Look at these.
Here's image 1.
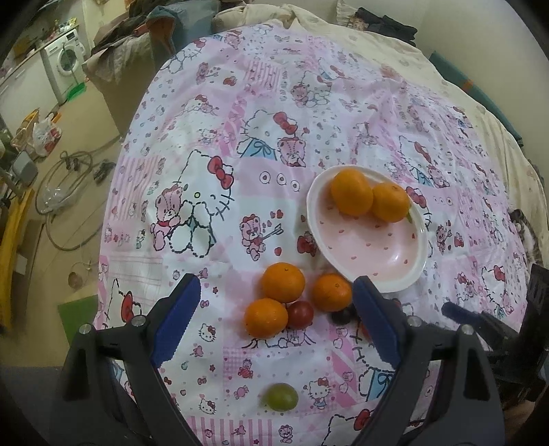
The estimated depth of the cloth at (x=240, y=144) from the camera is 291mm.
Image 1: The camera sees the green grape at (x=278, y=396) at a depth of 147mm.
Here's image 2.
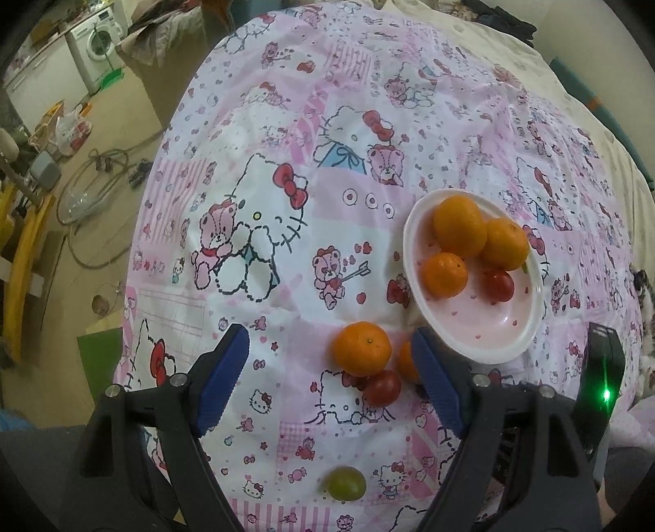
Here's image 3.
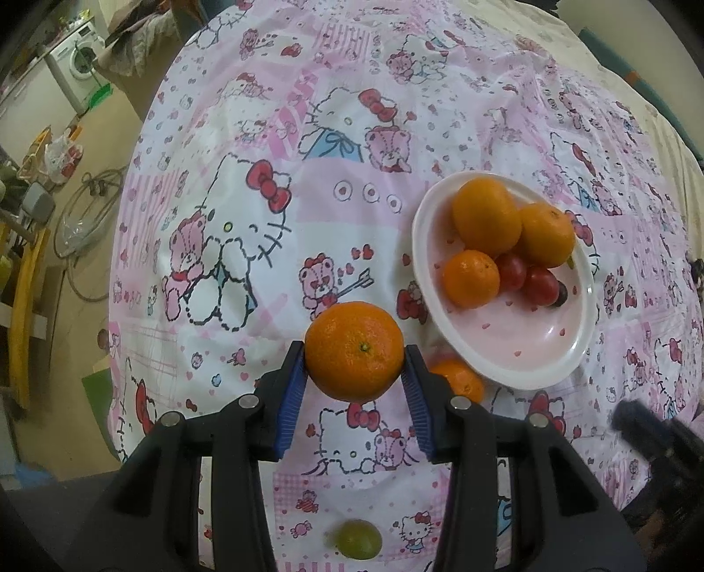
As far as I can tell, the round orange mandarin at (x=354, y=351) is 99mm from the camera.
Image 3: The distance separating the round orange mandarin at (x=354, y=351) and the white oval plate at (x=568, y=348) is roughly 200mm.
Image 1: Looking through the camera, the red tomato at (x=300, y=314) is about 197mm away.
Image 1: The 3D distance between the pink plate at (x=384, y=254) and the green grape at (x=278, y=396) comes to 224mm.
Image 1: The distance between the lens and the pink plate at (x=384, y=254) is 266mm.
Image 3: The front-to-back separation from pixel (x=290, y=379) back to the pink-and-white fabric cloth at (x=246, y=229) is 86mm.
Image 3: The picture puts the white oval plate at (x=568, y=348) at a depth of 173mm.
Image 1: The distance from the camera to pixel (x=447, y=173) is 347mm.
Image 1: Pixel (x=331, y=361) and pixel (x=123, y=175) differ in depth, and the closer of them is pixel (x=331, y=361).
